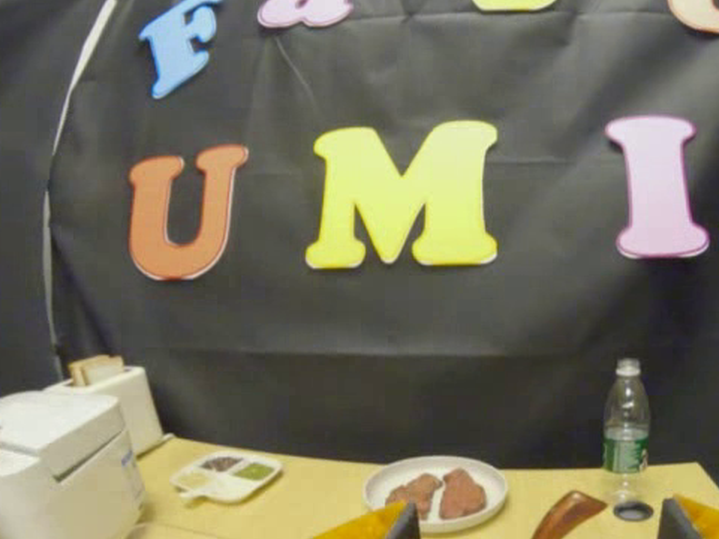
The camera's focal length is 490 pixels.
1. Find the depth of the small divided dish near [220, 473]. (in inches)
Approximately 28.7 inches
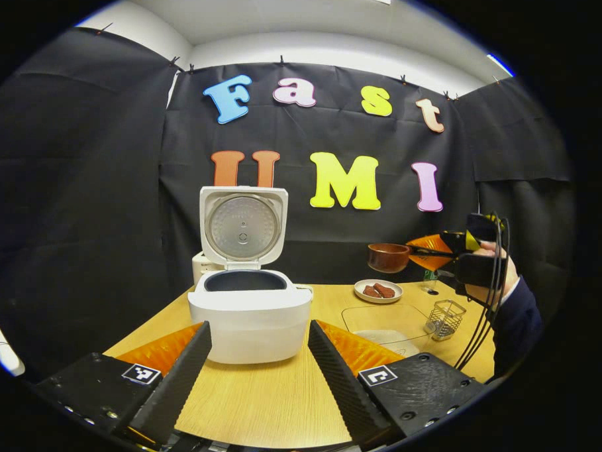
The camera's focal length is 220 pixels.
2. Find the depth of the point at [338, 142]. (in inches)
Approximately 38.8 inches
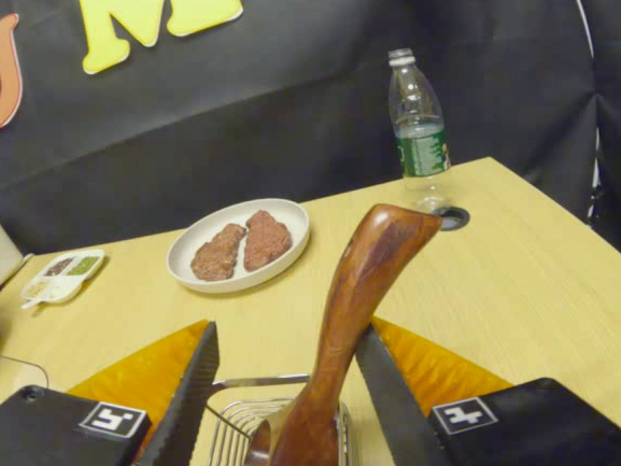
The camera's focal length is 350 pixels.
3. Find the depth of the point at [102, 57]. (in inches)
Approximately 20.4 inches
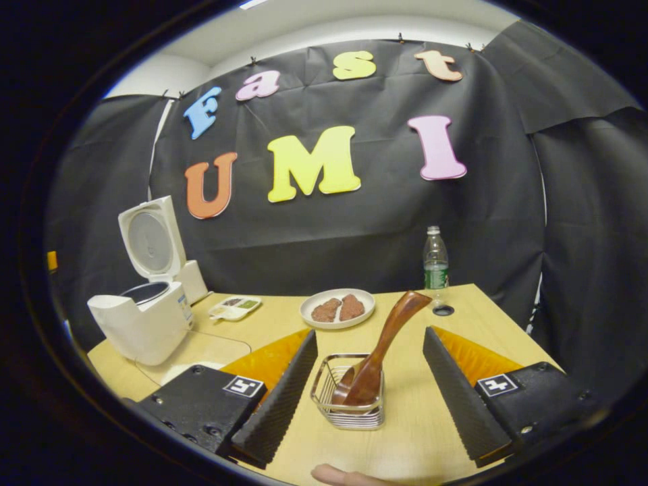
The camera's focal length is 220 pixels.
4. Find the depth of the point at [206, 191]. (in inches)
Approximately 34.8 inches
